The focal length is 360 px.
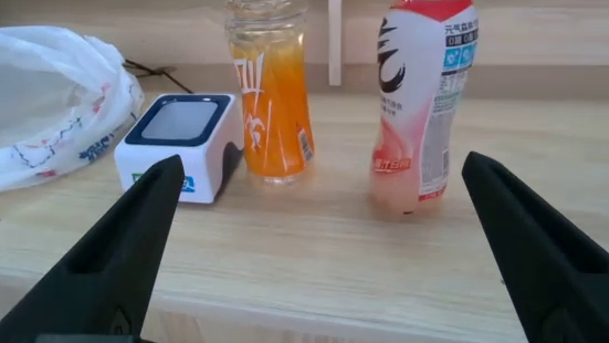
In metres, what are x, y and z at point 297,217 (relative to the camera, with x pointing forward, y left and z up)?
(0.336, 0.006, -0.043)

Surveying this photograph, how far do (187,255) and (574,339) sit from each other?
28.6 cm

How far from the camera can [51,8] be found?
0.702 m

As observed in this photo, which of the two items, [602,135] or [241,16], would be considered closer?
[241,16]

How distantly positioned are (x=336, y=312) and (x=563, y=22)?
0.564 metres

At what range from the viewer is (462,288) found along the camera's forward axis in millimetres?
267

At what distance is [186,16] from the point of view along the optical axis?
66.5 centimetres

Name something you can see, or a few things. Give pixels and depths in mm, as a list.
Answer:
- orange drink bottle (269, 93): 303 mm
- open white shopping bag (30, 103): 565 mm
- pink drink bottle (422, 103): 249 mm
- white scanner box (180, 146): 327 mm

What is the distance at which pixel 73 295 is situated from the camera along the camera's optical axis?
68mm

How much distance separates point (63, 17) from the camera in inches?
27.93

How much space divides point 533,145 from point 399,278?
0.251 m

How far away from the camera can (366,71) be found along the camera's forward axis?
1.939 ft

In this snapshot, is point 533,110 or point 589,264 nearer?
point 589,264

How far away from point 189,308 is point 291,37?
8.71 inches

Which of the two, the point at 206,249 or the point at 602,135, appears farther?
the point at 602,135

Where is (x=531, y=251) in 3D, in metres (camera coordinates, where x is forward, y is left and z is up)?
(0.087, -0.055, -0.019)

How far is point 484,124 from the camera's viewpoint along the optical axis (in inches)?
17.61

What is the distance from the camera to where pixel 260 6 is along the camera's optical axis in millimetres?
263
